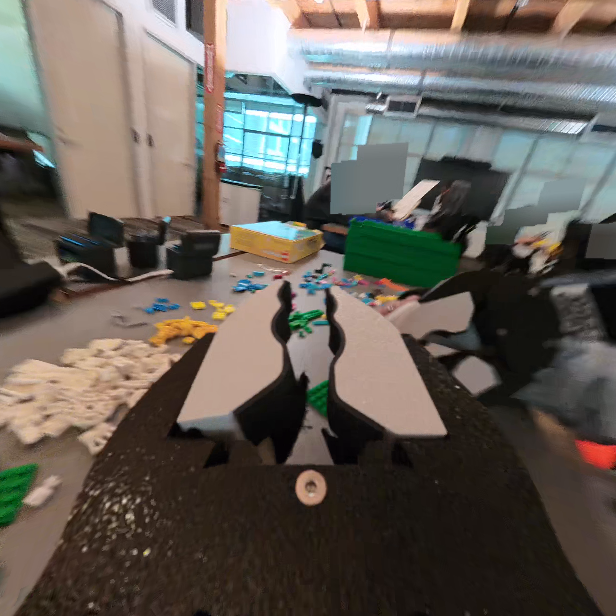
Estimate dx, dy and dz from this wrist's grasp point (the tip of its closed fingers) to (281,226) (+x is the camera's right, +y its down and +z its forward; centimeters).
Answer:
(-8.7, -25.7, 69.7)

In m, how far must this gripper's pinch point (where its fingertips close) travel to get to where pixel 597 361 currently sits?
0.26

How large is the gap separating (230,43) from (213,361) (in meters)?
5.68

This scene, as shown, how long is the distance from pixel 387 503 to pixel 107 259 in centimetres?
50.0

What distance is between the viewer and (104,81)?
317.7 centimetres

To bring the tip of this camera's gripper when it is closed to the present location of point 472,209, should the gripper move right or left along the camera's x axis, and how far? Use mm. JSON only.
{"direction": "right", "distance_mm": 3017}

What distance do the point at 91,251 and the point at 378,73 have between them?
551.3cm

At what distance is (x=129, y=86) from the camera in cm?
339.5

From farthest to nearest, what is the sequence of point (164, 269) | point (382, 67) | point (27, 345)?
1. point (382, 67)
2. point (164, 269)
3. point (27, 345)

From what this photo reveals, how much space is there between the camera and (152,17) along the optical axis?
3.39m

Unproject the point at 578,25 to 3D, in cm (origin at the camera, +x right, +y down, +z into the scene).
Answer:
(331.8, -346.4, 317.2)

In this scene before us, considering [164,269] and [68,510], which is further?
[164,269]

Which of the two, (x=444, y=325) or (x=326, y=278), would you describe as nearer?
(x=444, y=325)

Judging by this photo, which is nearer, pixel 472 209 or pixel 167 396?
pixel 167 396

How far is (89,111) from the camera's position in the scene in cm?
312.6

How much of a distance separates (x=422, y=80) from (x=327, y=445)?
5600 millimetres

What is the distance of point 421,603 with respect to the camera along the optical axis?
0.04m

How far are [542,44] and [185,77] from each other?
4920 millimetres

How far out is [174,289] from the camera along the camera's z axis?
0.42 meters

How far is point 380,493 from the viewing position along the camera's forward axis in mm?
49

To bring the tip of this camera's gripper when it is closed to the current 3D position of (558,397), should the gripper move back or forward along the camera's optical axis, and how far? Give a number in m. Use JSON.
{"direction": "forward", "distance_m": 0.075}

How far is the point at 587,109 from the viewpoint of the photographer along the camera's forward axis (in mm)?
3824

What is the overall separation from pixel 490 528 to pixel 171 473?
0.200ft

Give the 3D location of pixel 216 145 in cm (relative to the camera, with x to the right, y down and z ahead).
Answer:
(-117.1, -207.3, 329.1)

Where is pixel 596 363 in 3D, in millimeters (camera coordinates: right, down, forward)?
(245, 47, 220)

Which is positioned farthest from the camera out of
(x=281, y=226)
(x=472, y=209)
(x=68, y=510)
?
(x=472, y=209)

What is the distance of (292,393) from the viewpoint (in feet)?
0.84
